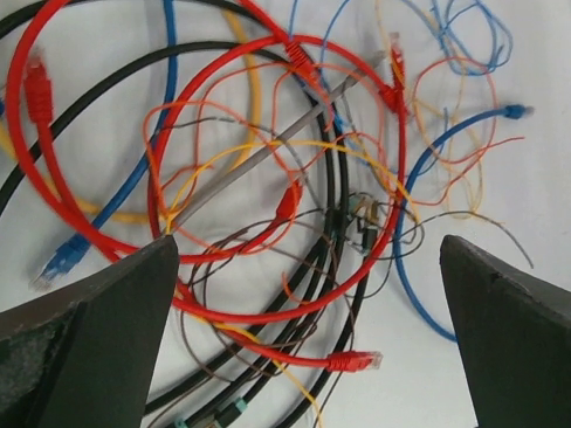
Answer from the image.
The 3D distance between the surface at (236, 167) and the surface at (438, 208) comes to 206 mm.
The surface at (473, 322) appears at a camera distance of 118 mm.
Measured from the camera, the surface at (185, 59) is 290 mm away.
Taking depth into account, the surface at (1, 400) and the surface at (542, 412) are 90 mm apart.
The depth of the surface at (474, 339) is 118 mm.
